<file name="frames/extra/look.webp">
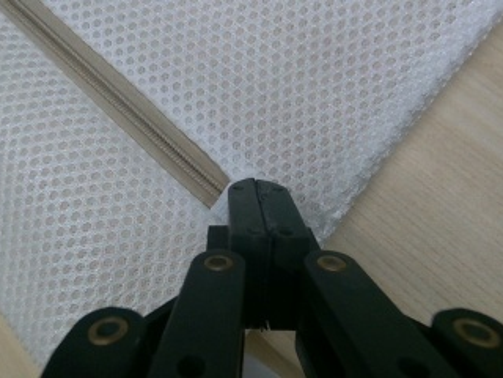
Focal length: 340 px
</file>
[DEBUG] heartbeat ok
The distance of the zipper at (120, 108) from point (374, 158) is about 3.5 inches.
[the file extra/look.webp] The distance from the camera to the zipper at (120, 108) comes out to 4.8 inches.
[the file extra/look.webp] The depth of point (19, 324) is 4.5 inches.
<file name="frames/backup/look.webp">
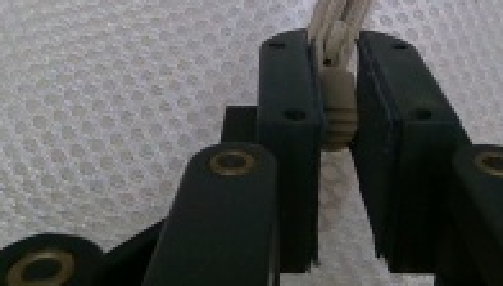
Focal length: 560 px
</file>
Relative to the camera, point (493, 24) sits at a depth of 5.8 inches.
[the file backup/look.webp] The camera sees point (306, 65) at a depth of 3.8 inches.
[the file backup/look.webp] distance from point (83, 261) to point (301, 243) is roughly 1.3 inches
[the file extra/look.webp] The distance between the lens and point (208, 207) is 3.9 inches.
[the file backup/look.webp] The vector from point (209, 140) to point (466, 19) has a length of 3.0 inches.
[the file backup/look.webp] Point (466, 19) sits 5.8 inches from the camera.
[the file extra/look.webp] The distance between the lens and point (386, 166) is 4.4 inches.
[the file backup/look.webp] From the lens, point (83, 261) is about 2.5 inches away.
